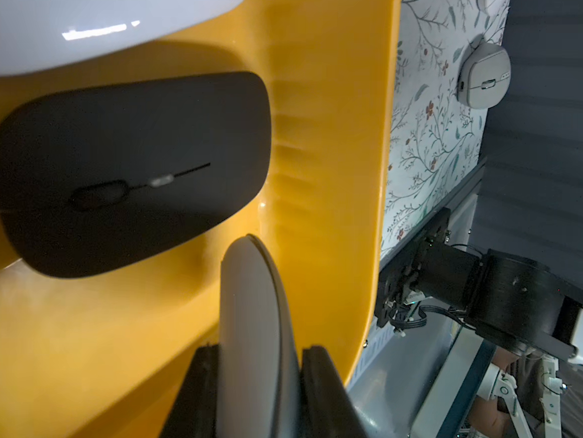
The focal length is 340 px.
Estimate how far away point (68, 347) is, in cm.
12.6
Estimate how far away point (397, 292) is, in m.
0.376
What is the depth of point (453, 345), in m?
0.729
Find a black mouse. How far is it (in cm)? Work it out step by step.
Position in the image: (122, 168)
Opposite edges: (120, 84), (147, 257)
Size in the image = √((147 − 120)² + (257 − 84)²) = 175 px
Real size ≈ 5.3 cm
Depth = focal length × real size / size in the image = 340 × 5.3 / 175 = 10.3 cm
